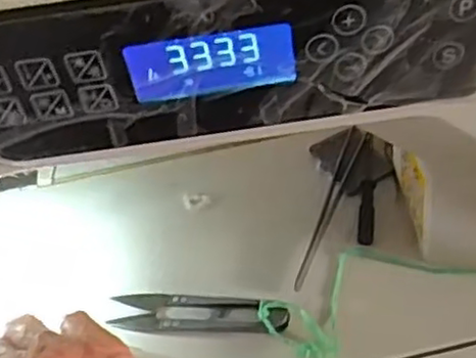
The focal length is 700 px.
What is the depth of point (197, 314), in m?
0.367
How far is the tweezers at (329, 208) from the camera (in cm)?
41.3
